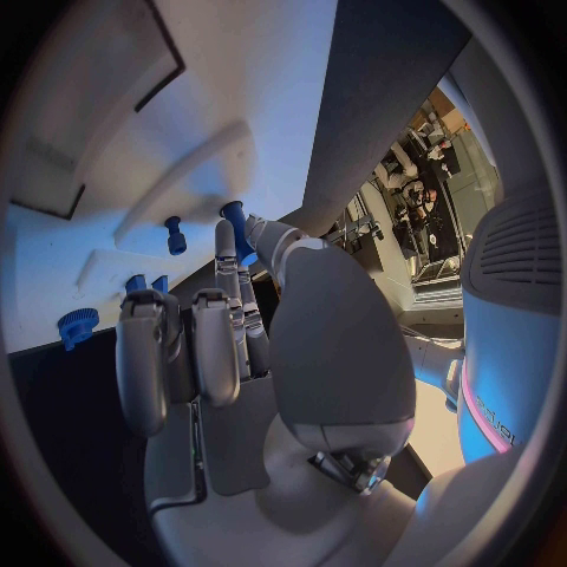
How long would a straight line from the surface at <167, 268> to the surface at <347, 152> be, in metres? Somewhere around 0.235 metres.
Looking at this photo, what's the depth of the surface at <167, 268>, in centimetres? Its depth is about 15.7 centimetres.
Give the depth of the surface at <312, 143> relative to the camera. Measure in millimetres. I'd say 113 millimetres.
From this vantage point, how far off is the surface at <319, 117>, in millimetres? The depth is 90 millimetres.
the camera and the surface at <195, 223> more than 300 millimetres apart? no
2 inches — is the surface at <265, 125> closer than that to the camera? no
